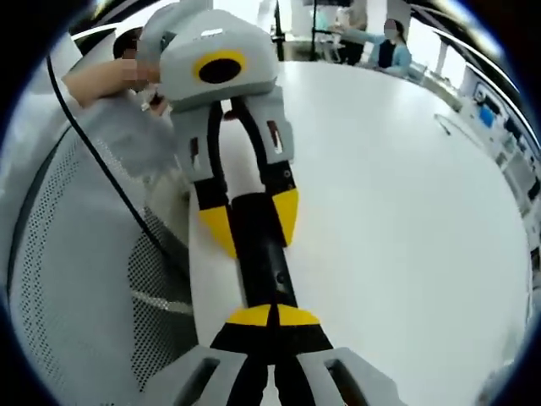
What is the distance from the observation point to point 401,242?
15.1 centimetres

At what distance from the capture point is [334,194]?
18.2 centimetres

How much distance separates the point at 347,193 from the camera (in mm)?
182

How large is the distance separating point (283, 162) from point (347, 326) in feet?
0.475

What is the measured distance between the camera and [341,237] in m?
0.159

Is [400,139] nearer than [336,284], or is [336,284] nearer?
[336,284]

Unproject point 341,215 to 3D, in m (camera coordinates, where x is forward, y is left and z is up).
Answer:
(0.170, -0.071, 0.002)

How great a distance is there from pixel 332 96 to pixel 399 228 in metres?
0.310

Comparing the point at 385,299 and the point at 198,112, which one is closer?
the point at 198,112

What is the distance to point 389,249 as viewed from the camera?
14.9 centimetres

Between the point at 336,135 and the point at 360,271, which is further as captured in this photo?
the point at 336,135

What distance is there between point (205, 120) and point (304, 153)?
0.446ft

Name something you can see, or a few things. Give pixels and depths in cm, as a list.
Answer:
- bench [406, 237]: 15.3 cm
- remote control [263, 261]: 14.1 cm

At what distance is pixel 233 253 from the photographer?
15.1 cm

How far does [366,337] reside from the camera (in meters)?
0.113

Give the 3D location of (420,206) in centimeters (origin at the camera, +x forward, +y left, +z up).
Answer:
(16.9, -19.0, 1.4)

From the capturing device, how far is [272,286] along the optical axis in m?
0.131

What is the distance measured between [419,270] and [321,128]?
0.233m
